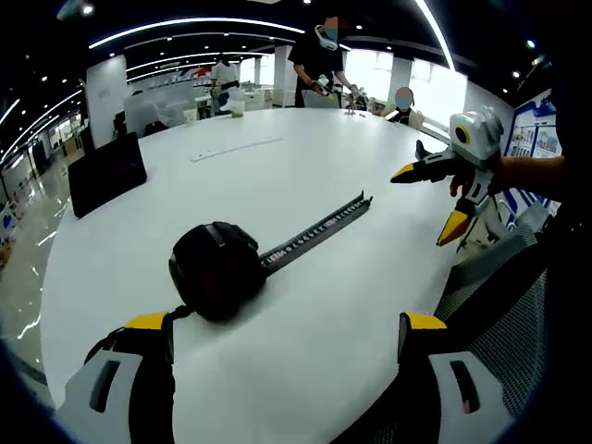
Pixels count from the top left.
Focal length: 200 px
Query: Tell me the distance between point (214,365) and point (265,96). Give it in meters. Roughly is fine. Just the number.
Result: 6.30
Query: Would you say point (208,101) or point (214,365) is farther from the camera?
Result: point (208,101)
Query: How far does point (301,98) lie from the point of view of this shot, in meters? Roughly is fine. Just the number.
Result: 1.39
